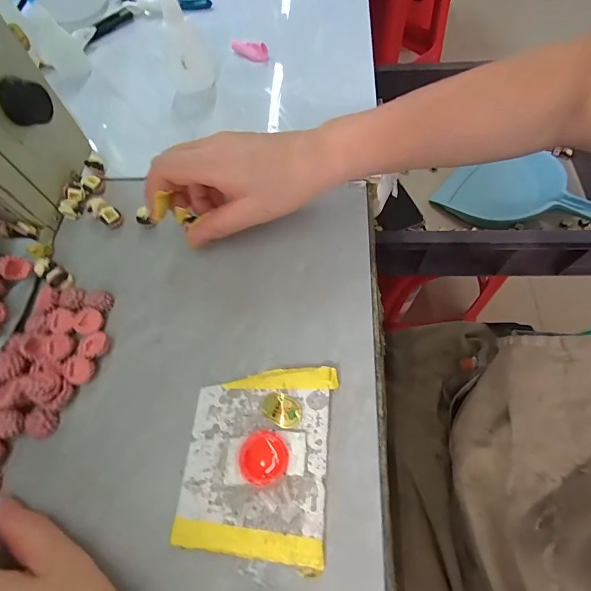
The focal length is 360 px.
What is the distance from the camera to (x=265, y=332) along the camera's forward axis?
0.267 metres

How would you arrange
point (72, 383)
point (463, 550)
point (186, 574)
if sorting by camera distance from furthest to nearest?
1. point (463, 550)
2. point (72, 383)
3. point (186, 574)

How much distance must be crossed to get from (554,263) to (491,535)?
47.9cm

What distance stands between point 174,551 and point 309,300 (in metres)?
0.181

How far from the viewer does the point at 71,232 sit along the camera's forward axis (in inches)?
12.36

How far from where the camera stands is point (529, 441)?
0.212 meters

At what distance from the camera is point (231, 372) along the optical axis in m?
0.254

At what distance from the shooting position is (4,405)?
0.761 ft

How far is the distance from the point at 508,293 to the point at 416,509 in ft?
1.642

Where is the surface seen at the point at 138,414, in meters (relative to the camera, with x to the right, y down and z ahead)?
(-0.108, 0.082, 0.246)

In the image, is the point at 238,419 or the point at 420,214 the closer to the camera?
the point at 238,419

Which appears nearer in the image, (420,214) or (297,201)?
(297,201)

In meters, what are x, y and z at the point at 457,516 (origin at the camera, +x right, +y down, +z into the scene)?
(0.136, 0.186, 0.300)

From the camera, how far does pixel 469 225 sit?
65.4 centimetres

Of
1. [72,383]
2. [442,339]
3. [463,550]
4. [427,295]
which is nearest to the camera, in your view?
[72,383]

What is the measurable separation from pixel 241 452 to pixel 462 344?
302 mm

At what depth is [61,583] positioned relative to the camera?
0.604ft

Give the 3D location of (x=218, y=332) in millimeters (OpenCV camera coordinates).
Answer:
(-58, 27, 268)

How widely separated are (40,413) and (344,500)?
0.208 metres

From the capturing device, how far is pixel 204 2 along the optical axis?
16.94 inches

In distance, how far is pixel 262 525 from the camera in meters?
0.213

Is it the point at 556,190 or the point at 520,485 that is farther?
the point at 556,190

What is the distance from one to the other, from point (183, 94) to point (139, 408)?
315 millimetres
